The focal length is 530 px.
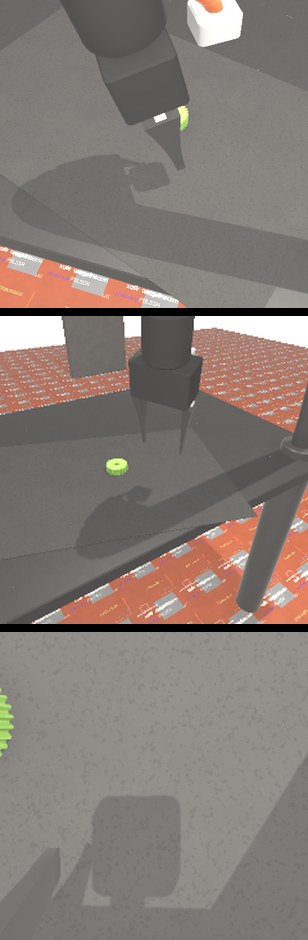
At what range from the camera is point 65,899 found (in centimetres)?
26.3

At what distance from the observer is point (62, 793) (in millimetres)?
258

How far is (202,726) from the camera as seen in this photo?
243 mm

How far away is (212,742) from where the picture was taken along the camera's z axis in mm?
243

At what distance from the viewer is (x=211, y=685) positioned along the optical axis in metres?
0.24
